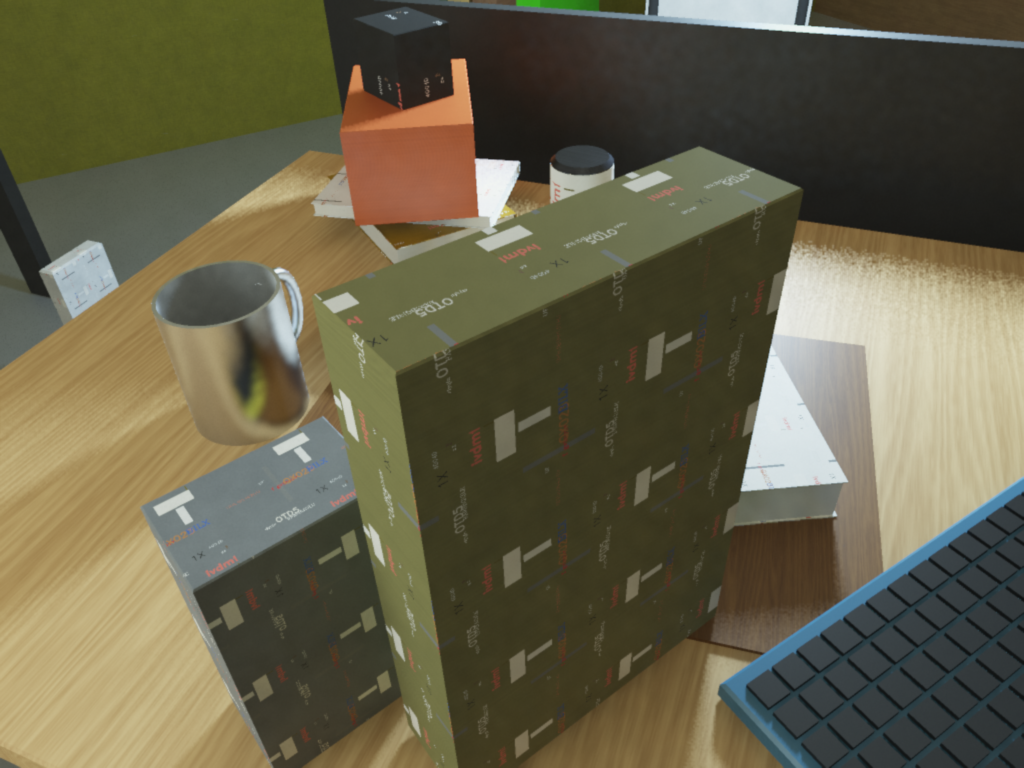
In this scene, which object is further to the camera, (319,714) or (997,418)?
(997,418)

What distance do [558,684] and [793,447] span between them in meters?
0.244

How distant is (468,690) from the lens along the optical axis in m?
0.344

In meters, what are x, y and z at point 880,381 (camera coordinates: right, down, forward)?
(0.295, -0.002, 0.648)

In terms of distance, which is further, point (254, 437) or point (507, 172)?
point (507, 172)

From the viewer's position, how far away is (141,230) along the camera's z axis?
8.705ft

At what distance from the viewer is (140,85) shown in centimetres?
298.2

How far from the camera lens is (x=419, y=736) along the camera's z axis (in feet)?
1.383

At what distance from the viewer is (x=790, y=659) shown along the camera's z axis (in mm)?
442

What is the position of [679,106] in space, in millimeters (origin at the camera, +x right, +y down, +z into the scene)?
(194, -321, 938)

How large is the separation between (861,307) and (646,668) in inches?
16.82

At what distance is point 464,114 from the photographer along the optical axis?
0.760 m

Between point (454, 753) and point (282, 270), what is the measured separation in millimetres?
404

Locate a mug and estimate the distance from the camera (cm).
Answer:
(239,356), 56.8 cm

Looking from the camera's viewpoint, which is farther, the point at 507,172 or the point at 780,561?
the point at 507,172

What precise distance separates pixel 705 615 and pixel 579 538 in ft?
0.567

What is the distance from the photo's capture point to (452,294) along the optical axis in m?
0.259

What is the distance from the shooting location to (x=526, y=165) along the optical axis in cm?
105.9
